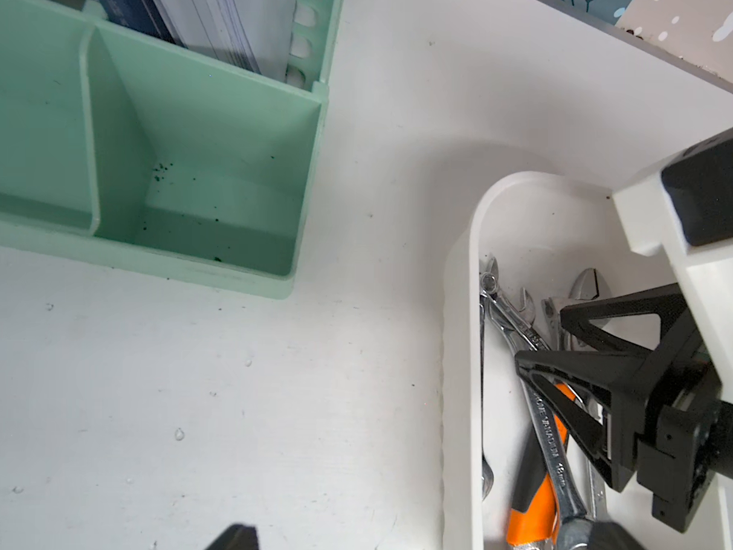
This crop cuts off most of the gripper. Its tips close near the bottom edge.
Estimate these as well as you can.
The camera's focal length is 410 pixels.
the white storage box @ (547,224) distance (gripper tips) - 23 cm.
